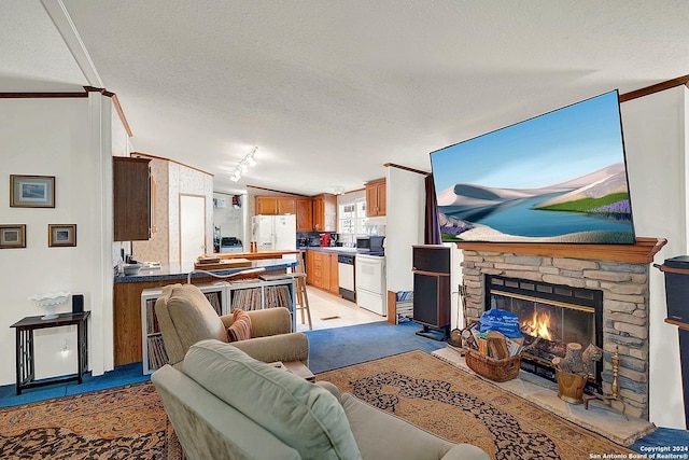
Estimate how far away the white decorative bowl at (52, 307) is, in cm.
277.3
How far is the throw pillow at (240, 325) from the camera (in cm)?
238.4
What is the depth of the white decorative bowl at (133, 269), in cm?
338.0
